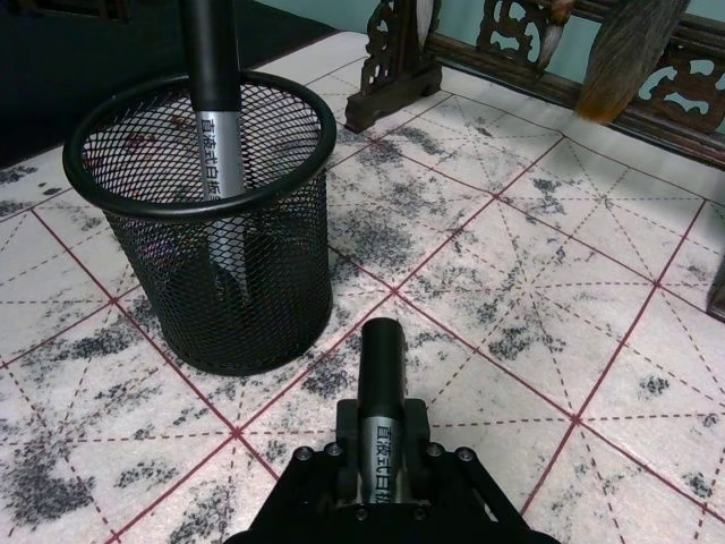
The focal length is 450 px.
Which object, point (435,44) or point (74,444), has more distance to the camera?
Answer:
Looks like point (435,44).
Is the separation between point (578,490) and the camera under 14 inches? Reply YES or NO.
Answer:
YES
Need the farther of point (286,189) and point (709,280) from the camera.
Answer:
I think point (709,280).
From where the camera is, is point (670,215) the more distant one compared to point (600,150)? Reply YES or NO.
Answer:
NO
